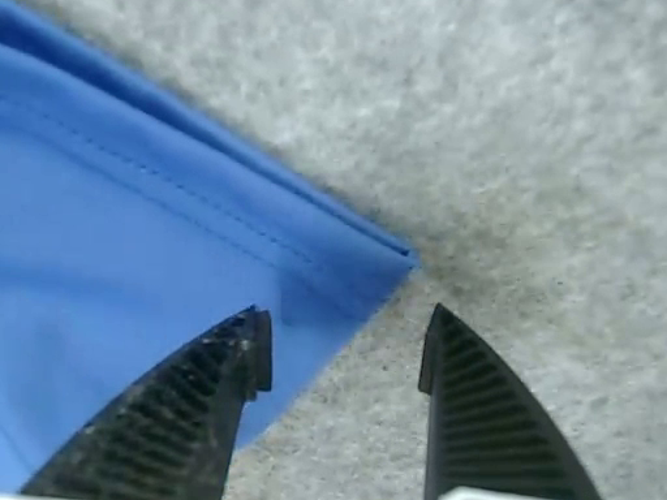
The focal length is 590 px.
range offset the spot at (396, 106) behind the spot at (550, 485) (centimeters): 2.5
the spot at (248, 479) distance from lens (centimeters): 16.3
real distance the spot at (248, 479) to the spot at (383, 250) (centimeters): 8.3
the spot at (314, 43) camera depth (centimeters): 10.3
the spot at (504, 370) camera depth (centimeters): 10.6
